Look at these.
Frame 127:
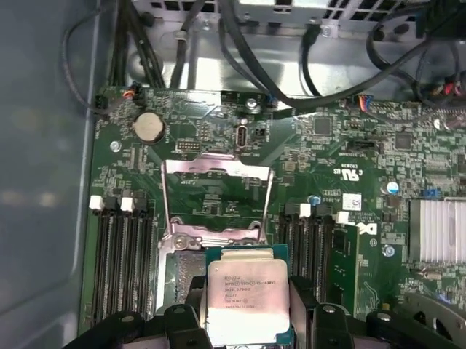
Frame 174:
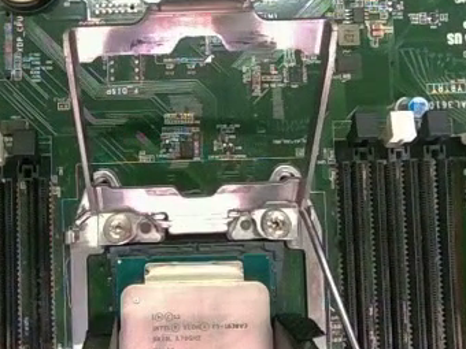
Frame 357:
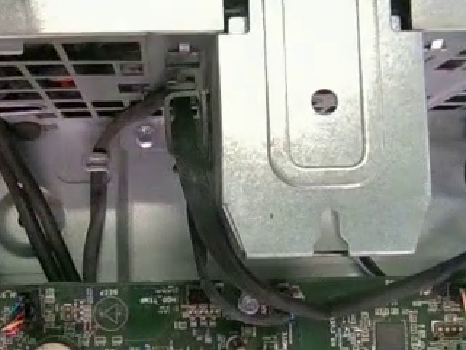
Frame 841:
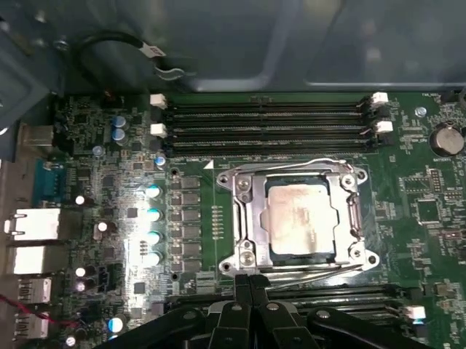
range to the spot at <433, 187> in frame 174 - 6.7 inches
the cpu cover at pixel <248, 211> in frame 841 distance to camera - 7.2 inches
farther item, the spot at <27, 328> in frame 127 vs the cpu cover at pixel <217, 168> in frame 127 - the cpu cover at pixel <217, 168> in frame 127
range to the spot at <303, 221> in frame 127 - 7.7 inches
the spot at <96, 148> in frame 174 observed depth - 6.4 inches
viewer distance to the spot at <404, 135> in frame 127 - 8.1 inches
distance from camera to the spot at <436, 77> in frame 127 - 8.6 inches
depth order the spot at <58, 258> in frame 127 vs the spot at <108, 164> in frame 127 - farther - the spot at <108, 164> in frame 127
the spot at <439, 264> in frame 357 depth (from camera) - 8.4 inches
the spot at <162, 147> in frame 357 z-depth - 8.9 inches
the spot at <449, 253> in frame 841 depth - 7.5 inches
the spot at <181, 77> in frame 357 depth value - 6.4 inches
